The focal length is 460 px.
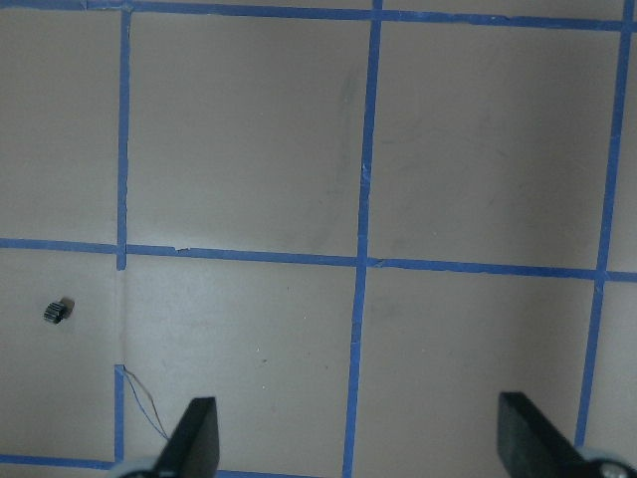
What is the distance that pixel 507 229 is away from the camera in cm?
45.8

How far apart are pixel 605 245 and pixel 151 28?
0.49 meters

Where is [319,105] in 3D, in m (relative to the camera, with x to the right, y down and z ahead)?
(-0.001, -0.131, 0.451)

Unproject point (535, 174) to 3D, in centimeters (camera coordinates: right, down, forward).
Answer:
(21.0, -6.3, 45.1)

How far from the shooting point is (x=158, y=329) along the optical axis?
48.2 centimetres

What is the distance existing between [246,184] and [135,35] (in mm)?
180

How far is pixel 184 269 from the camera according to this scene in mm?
474

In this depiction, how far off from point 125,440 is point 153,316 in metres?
0.14

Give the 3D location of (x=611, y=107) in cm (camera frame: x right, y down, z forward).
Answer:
(27.9, -12.7, 44.2)

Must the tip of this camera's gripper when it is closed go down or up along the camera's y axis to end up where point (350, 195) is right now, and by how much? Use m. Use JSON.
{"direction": "up", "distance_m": 0.101}

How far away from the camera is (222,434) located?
19.37 inches

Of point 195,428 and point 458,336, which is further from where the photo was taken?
point 458,336

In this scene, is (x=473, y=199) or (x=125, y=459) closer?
(x=473, y=199)

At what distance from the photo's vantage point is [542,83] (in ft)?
1.45

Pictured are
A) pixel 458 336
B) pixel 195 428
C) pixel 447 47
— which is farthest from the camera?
pixel 458 336

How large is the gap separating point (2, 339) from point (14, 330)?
1.7 centimetres

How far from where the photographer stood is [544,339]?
468 mm

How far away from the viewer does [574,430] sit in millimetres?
477

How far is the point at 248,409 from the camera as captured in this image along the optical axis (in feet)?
1.60

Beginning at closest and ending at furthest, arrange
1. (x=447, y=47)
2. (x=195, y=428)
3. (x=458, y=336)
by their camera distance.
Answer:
(x=195, y=428) < (x=447, y=47) < (x=458, y=336)

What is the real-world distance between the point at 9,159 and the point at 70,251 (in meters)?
0.11

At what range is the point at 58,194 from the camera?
1.543 ft

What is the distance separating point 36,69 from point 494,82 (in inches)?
17.69

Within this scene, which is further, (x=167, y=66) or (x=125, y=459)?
(x=125, y=459)

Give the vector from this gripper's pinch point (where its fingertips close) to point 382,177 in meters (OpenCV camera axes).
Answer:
(0.049, -0.118, 0.297)

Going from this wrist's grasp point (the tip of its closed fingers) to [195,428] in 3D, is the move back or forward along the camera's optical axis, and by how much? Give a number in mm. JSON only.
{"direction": "back", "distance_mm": 36}

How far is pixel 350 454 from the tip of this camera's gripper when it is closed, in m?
0.37
